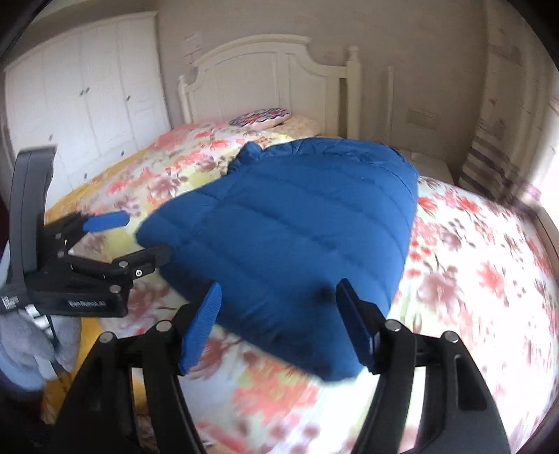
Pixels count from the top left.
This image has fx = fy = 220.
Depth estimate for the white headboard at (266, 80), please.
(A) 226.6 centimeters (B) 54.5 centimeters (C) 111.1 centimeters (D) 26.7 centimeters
(C)
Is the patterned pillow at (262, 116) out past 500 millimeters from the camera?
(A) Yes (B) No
(A)
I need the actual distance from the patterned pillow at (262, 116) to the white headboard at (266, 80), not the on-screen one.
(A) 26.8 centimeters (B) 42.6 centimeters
(A)
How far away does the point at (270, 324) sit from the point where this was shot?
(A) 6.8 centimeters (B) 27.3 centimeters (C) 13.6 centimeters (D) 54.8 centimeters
(C)
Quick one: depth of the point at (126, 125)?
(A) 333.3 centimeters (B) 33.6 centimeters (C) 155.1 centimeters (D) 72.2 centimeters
(C)
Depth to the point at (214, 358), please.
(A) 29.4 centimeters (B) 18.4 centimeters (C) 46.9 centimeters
(B)
